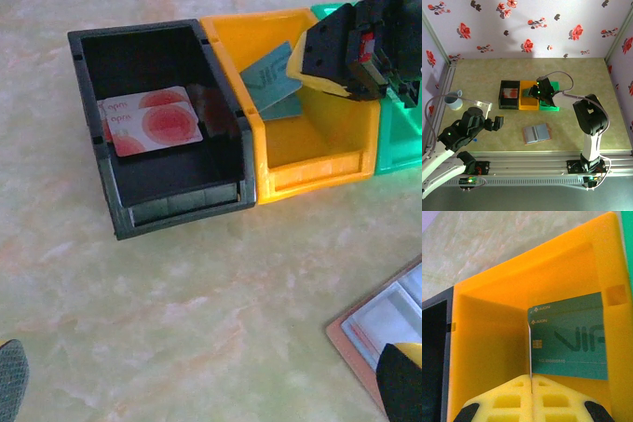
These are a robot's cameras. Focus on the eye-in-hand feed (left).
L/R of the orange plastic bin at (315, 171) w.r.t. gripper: right
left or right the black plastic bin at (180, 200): left
